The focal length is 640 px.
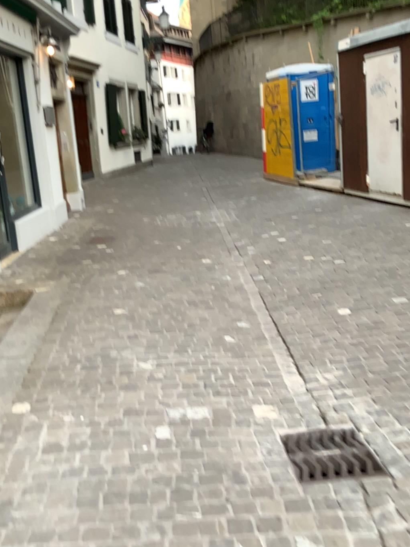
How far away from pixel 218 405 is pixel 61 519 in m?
1.19

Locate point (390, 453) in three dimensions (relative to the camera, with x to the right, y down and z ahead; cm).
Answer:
(82, 79, 280)

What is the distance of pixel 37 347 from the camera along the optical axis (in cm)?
433

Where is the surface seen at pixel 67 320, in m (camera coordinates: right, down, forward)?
(-1.04, 0.36, 4.89)

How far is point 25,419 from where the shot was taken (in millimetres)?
3224

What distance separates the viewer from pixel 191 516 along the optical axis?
2.38 meters

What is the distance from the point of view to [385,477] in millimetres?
2609

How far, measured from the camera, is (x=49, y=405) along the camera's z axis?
3.39 metres

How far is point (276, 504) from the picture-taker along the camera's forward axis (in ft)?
8.04

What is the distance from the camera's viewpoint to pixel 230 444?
9.69 feet

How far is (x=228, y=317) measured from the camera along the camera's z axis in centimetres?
483

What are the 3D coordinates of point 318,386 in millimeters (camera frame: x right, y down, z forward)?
(639, 639, 3589)

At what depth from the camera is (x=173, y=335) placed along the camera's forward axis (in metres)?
4.47
